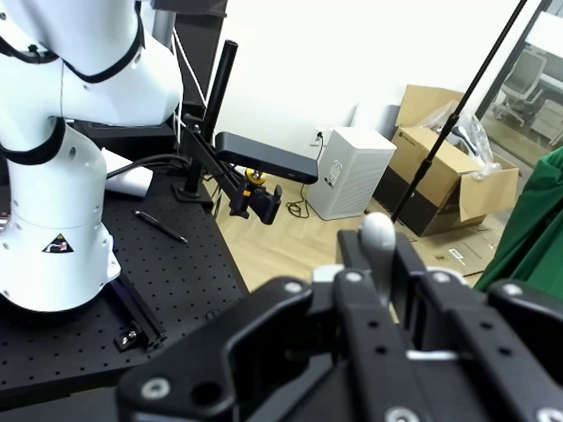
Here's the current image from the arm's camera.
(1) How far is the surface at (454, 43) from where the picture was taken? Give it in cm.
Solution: 272.7 centimeters
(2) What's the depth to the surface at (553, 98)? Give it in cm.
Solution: 385.9 centimeters
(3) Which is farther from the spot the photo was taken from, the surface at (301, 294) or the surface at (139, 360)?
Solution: the surface at (139, 360)
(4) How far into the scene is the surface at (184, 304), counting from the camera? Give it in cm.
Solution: 74.8 centimeters
